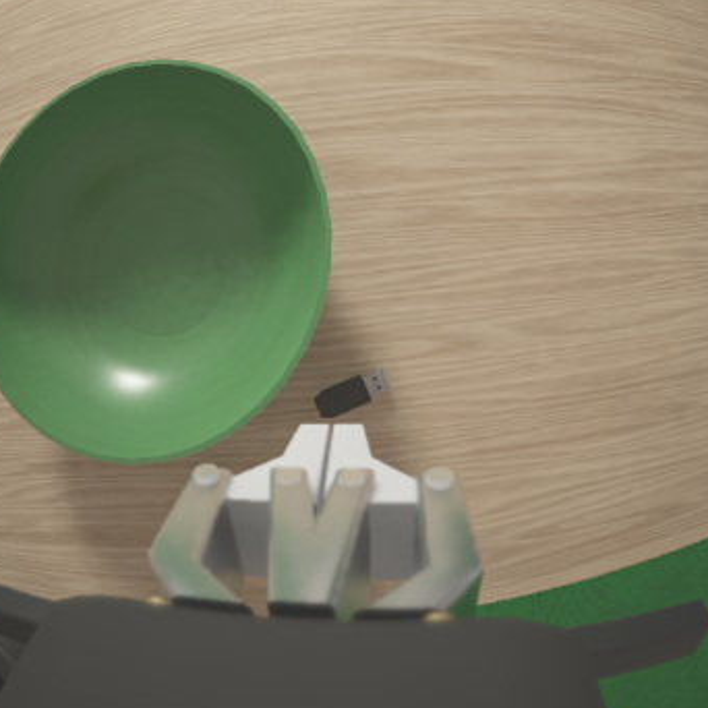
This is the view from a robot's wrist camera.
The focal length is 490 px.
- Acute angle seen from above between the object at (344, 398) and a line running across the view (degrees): 24
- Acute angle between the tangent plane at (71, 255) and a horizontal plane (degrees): 33
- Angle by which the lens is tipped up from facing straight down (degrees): 2
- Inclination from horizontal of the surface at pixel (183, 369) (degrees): 33
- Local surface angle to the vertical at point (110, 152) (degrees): 46
